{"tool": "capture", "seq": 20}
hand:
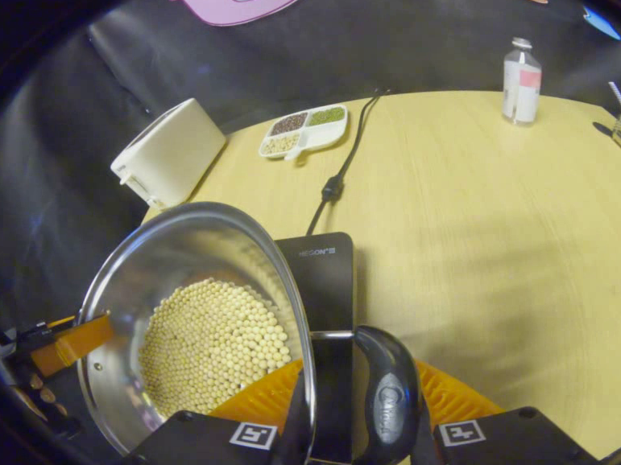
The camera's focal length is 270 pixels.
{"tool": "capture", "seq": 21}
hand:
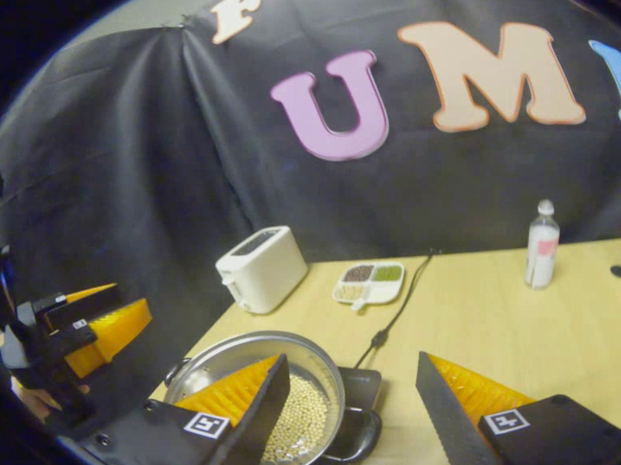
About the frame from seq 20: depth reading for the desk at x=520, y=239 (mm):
202
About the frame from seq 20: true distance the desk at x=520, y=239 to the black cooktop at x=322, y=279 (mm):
209
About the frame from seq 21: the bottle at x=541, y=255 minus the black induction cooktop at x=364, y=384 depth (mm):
48
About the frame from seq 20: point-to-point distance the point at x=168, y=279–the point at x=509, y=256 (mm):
342
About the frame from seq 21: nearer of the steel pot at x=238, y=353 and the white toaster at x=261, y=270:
steel pot
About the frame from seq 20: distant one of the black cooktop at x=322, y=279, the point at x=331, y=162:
point at x=331, y=162
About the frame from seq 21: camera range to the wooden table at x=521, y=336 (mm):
279
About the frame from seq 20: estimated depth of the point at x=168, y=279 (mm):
230
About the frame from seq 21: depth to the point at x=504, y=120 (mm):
384
